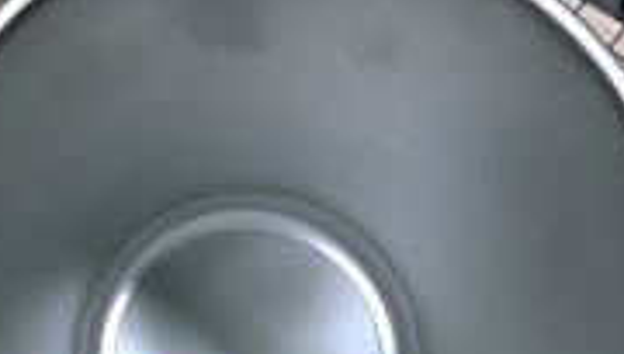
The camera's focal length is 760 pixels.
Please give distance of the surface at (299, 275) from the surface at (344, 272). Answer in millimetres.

7 mm

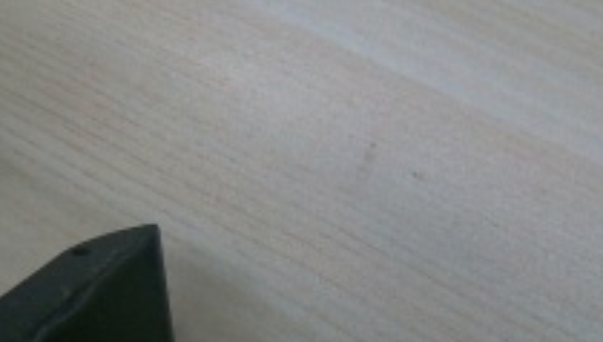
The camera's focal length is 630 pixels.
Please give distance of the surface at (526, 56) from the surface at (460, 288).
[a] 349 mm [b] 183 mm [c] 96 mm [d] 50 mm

[d]

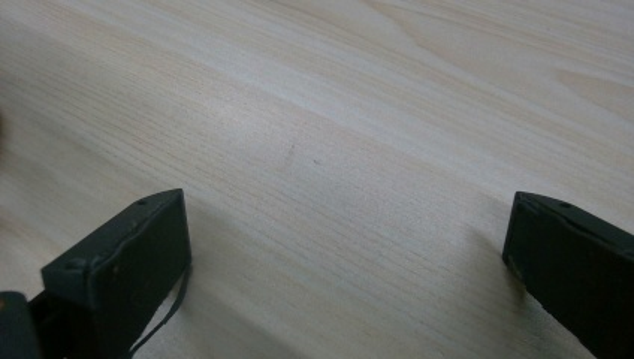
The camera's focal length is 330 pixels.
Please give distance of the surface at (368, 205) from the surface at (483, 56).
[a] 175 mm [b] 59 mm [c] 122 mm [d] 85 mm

[d]

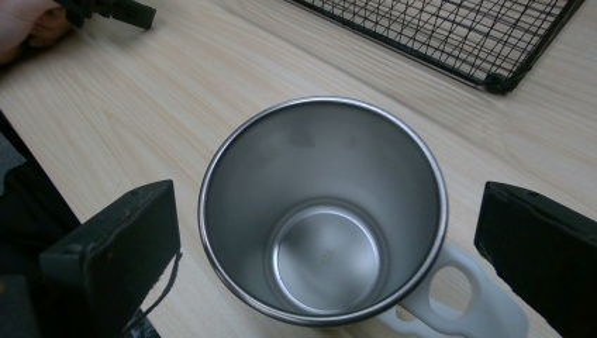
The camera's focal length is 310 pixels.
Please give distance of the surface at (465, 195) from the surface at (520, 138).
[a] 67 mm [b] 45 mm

[a]

